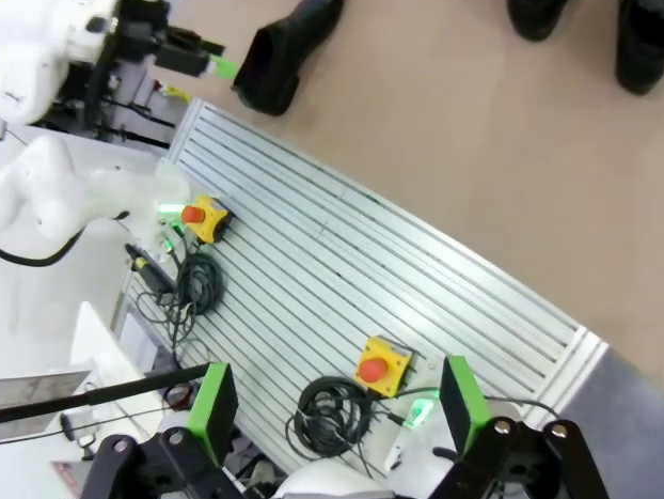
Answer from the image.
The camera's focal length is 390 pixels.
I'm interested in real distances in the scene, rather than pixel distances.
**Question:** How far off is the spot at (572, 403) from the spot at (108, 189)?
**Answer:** roughly 153 centimetres

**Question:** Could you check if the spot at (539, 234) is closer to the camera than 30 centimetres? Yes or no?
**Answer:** no

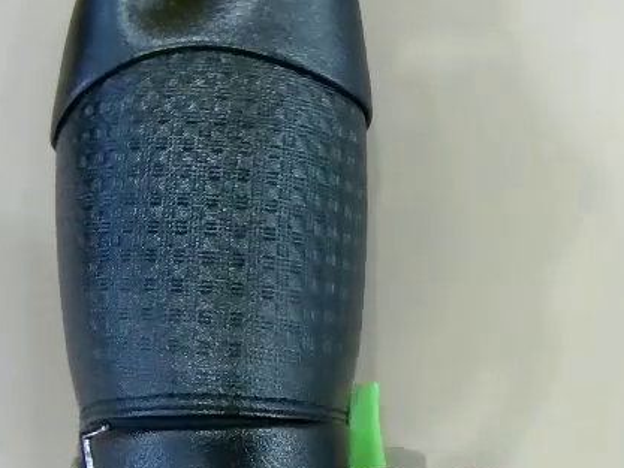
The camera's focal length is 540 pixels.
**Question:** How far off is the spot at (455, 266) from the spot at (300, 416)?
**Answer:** roughly 9 centimetres

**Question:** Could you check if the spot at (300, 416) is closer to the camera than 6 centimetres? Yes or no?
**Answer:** no

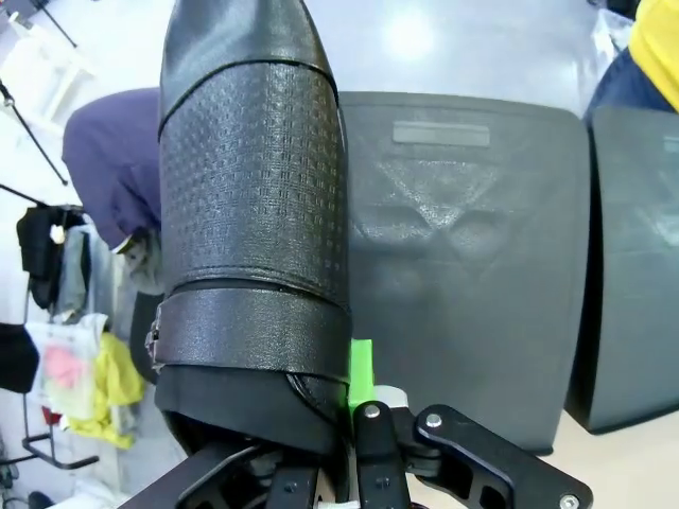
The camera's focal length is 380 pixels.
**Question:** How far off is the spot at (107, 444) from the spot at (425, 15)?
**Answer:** roughly 213 centimetres

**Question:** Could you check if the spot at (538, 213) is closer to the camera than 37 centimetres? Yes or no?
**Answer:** yes

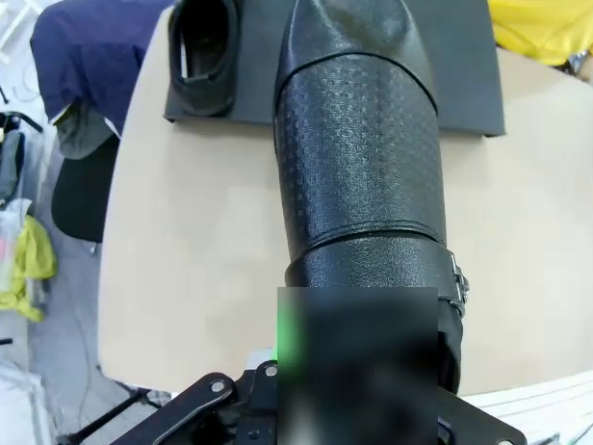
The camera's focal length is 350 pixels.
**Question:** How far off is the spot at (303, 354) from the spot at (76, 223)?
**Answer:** roughly 105 centimetres

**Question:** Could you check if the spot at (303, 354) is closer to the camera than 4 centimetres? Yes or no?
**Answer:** no

